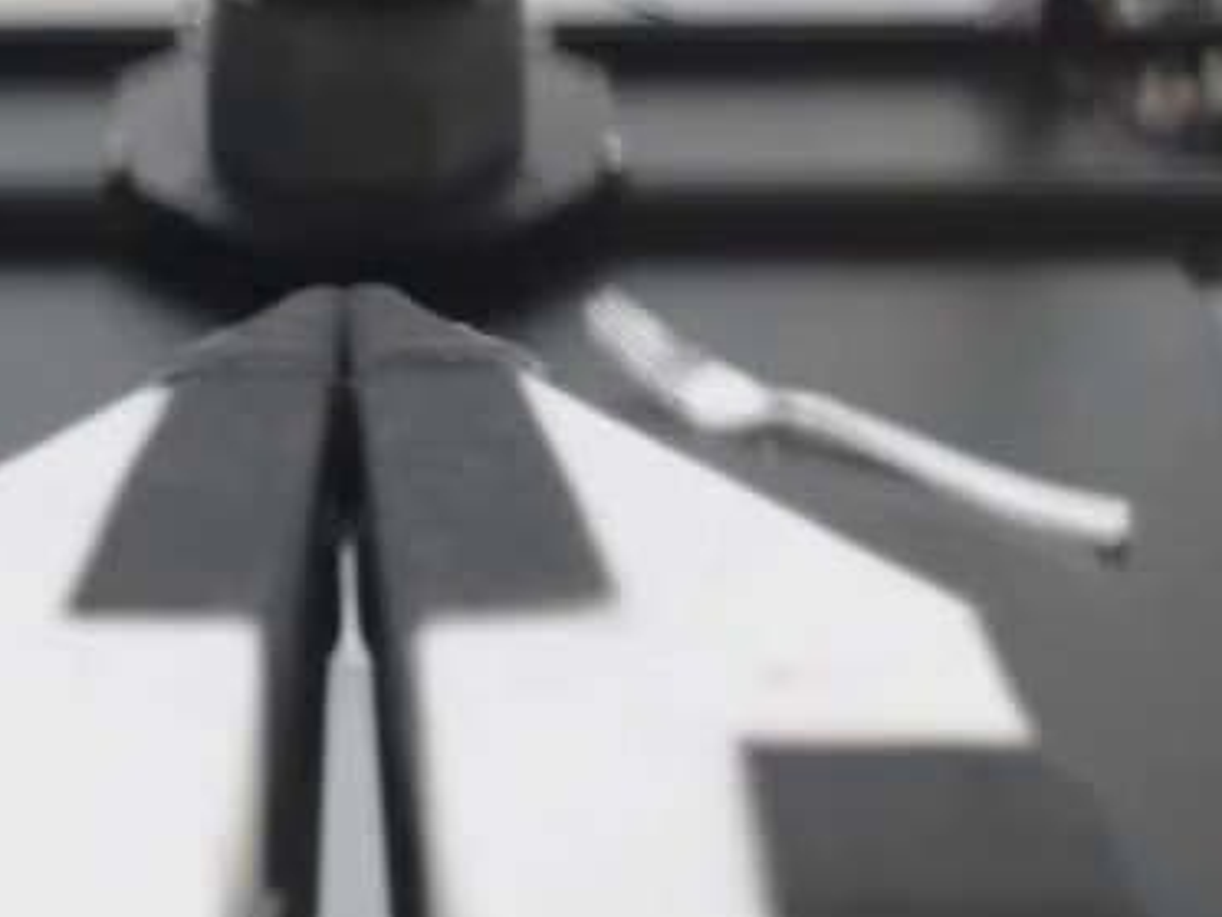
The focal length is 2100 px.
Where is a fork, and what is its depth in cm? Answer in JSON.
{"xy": [694, 386], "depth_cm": 68.4}
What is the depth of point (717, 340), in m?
0.718
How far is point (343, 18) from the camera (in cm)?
70.1
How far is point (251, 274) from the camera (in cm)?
73.3
